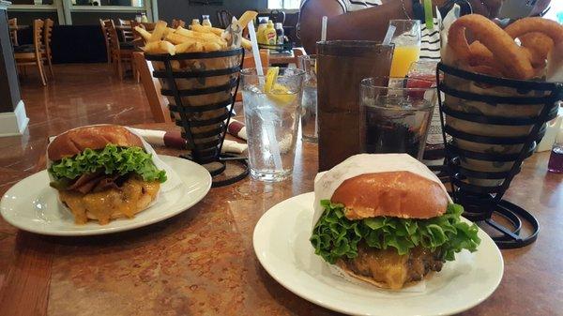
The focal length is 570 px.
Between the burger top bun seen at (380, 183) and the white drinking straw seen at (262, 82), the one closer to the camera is the burger top bun.
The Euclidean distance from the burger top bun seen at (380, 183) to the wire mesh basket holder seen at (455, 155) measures 149 millimetres.
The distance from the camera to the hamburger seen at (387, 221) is 487 millimetres.
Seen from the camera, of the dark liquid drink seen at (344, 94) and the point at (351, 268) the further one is the dark liquid drink seen at (344, 94).
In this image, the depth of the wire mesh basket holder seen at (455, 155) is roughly 608 millimetres.
